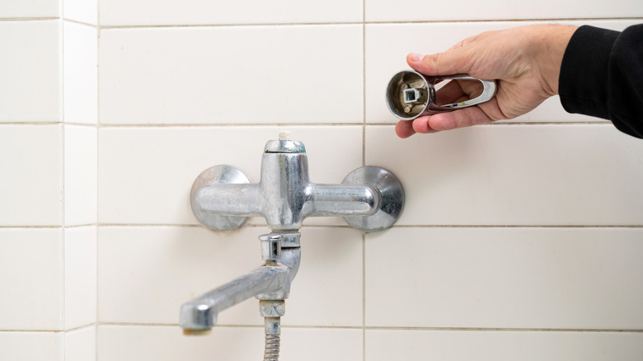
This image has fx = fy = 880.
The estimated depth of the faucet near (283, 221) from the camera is 81.7 cm.
